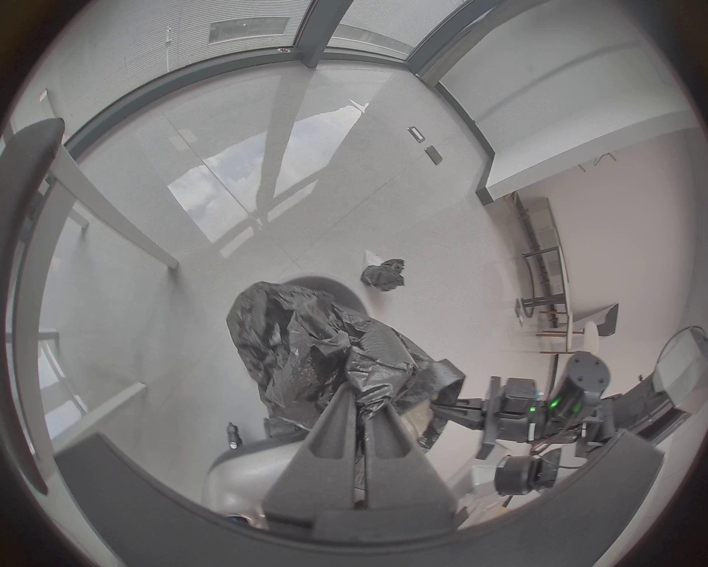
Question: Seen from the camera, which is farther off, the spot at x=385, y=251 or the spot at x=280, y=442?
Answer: The spot at x=385, y=251 is more distant.

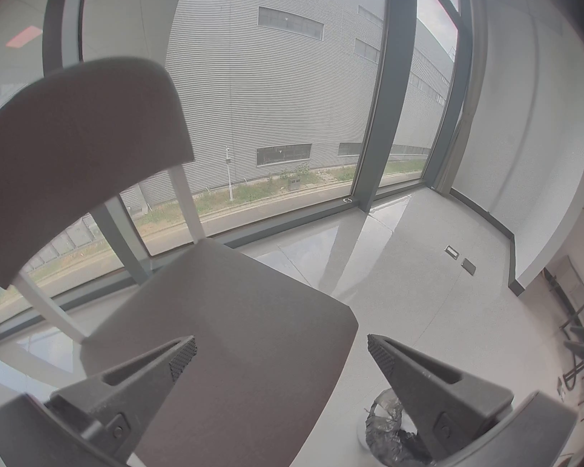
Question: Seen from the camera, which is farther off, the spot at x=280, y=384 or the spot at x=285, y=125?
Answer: The spot at x=285, y=125 is more distant.

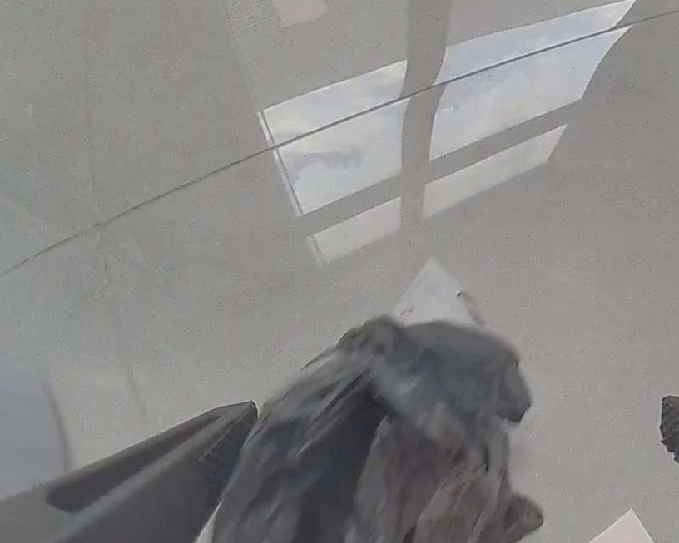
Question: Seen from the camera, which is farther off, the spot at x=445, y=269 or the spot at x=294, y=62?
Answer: The spot at x=294, y=62 is more distant.

